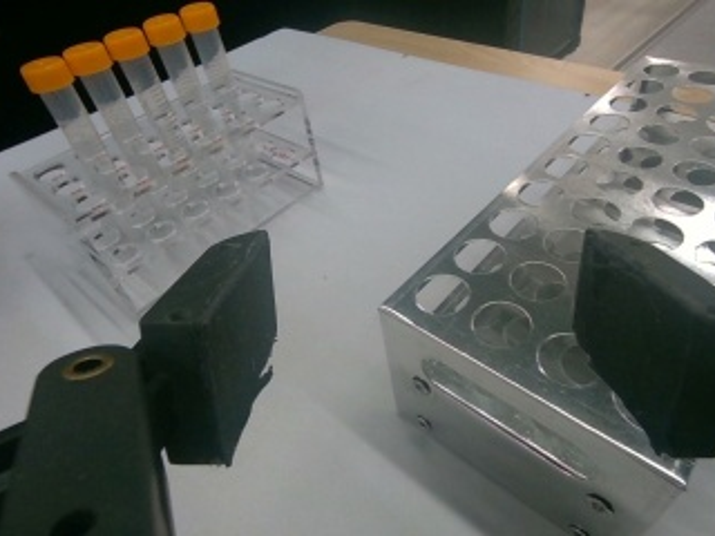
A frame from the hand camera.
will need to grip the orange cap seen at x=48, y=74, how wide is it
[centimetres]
About 1.9 cm, judging by the image.
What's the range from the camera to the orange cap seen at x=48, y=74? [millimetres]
244 mm.
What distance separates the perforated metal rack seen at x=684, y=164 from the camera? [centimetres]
Around 20.8 cm.
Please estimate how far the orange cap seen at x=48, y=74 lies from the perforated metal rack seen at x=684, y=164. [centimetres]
Roughly 30.7 cm.
